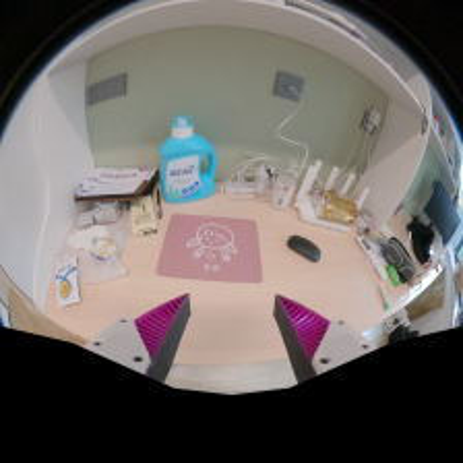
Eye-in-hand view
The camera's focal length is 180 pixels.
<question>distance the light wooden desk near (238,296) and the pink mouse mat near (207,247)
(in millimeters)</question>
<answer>They're about 156 millimeters apart.</answer>
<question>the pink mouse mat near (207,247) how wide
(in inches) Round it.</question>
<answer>It's about 10 inches across.</answer>
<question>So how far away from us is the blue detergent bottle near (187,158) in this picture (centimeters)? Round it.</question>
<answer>Close to 46 centimeters.</answer>
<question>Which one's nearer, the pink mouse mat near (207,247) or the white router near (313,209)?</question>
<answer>The pink mouse mat sits closer.</answer>
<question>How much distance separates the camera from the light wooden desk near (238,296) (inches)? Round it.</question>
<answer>It's about 16 inches away.</answer>
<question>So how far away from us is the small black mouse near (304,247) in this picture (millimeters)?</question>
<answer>Somewhere near 485 millimeters.</answer>
